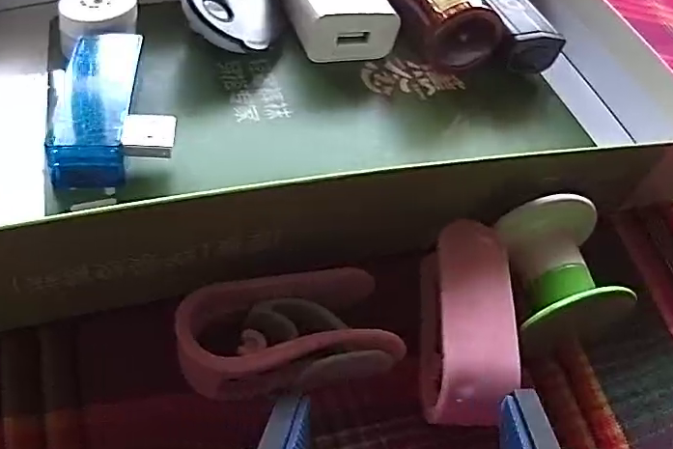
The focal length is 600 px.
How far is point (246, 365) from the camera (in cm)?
11.3
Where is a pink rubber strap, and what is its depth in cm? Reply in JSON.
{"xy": [471, 362], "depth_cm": 12.2}
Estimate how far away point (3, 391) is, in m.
0.108
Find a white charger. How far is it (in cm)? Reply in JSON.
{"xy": [343, 17], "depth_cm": 18.6}
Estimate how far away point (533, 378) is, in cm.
14.8
